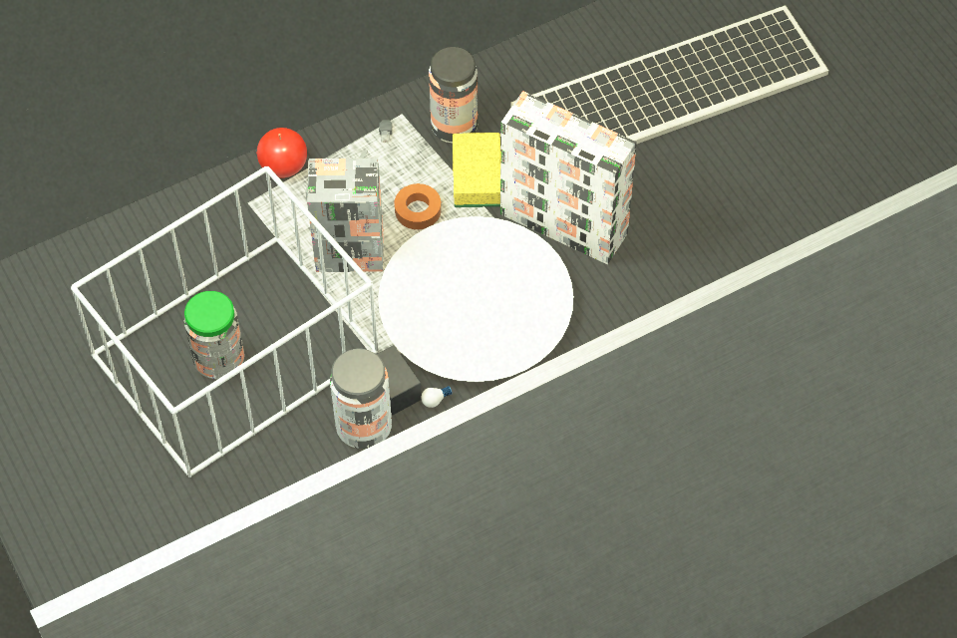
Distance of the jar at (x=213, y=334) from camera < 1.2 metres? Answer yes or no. No.
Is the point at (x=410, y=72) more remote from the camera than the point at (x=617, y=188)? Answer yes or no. Yes.
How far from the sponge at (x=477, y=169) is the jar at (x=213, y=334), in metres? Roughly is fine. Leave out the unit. 0.5
